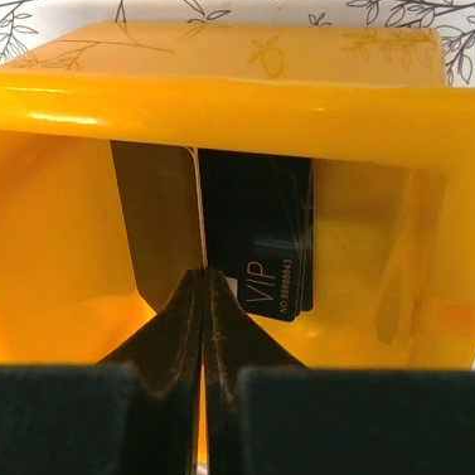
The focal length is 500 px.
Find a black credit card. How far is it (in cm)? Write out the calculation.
Pixel: (256, 195)
Edges: (206, 235), (313, 235)
Apparent size = 313 − 206 = 107 px
Real size ≈ 3.4 cm
Distance = focal length × real size ÷ apparent size = 500 × 3.4 ÷ 107 = 15.9 cm
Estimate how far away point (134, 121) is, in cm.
8.1
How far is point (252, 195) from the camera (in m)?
0.15
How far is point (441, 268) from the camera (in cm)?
8.3
